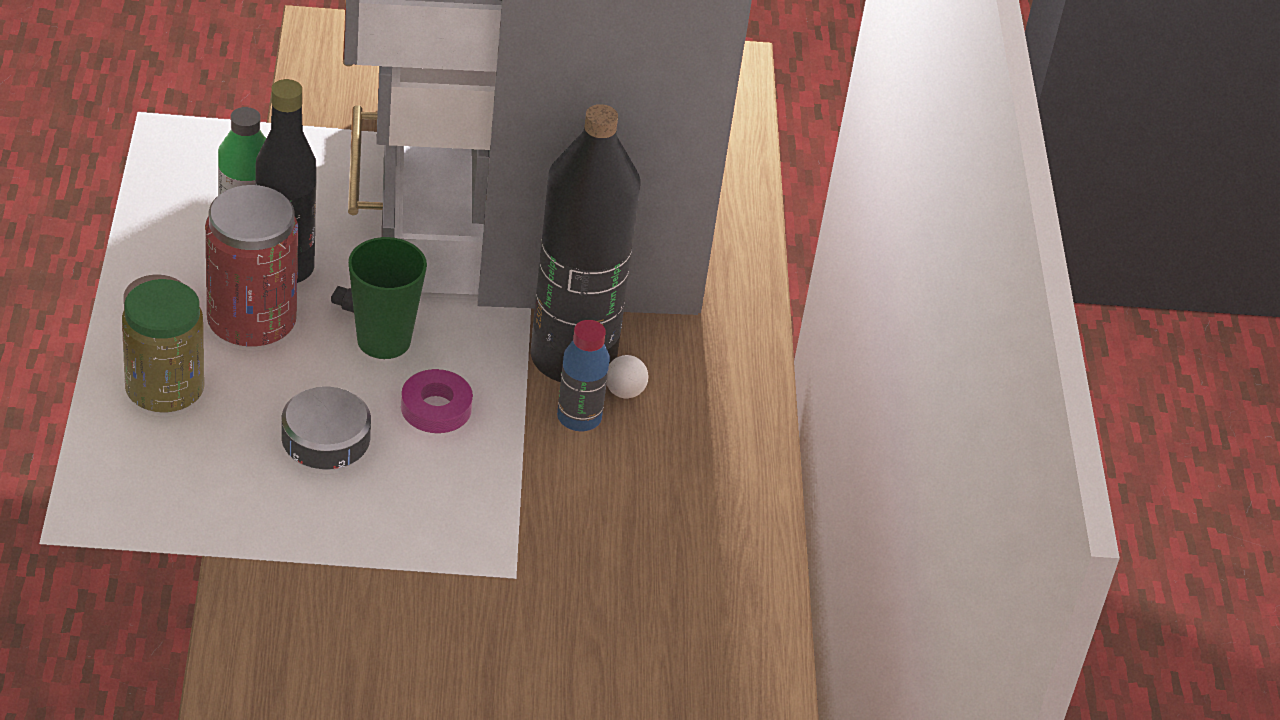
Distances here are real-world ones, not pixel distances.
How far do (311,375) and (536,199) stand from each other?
0.282 meters

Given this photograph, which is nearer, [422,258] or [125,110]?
[422,258]

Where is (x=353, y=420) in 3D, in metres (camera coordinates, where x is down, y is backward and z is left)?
(0.058, -2.522, 0.273)

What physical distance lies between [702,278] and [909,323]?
22.1cm

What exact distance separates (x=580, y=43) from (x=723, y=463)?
0.433 meters

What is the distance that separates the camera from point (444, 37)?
8.119ft

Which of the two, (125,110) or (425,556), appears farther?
(125,110)

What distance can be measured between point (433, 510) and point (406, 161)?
0.497 m

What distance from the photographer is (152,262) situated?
2.701 m

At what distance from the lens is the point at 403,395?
8.450 ft

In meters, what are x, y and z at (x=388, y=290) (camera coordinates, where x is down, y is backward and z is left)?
(-0.067, -2.555, 0.243)

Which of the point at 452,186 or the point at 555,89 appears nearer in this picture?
the point at 555,89

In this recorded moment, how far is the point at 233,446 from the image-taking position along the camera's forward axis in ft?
8.302

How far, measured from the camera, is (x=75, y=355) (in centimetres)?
355.7

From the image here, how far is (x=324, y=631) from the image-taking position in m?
2.381

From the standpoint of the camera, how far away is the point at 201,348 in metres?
2.527

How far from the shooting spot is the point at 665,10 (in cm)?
245.2
